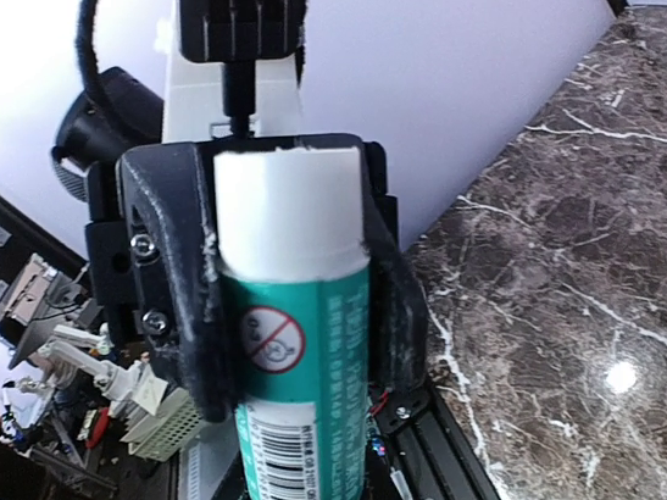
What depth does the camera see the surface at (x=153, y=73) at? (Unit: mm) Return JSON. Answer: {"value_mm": 499}
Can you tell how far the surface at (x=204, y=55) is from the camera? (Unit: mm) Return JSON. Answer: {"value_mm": 106}
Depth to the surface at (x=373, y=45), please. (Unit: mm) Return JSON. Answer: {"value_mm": 548}
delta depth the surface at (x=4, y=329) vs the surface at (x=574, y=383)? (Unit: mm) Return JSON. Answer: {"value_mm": 2698}
